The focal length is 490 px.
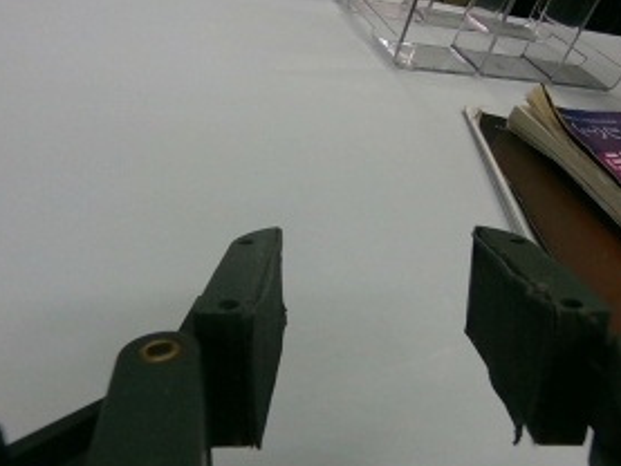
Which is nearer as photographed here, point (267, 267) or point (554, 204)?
point (267, 267)

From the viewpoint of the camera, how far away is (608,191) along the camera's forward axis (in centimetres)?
25.3

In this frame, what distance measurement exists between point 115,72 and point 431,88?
210 mm

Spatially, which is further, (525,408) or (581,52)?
(581,52)

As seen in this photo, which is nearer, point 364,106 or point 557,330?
point 557,330

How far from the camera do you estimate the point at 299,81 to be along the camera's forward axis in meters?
0.307

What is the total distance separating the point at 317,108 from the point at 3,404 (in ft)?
0.698

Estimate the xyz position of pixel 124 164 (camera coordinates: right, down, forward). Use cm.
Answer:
(-7.9, -2.9, 21.3)

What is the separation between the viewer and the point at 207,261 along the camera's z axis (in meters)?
0.185

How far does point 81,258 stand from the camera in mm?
172

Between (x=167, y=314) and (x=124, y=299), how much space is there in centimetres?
1.5

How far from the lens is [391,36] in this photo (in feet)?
1.303

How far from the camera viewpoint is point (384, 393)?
0.160 meters

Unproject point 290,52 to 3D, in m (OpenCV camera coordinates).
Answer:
(-0.013, -0.124, 0.334)

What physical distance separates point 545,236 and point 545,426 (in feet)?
0.603

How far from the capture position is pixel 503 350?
0.280 ft

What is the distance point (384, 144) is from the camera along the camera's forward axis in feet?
0.905
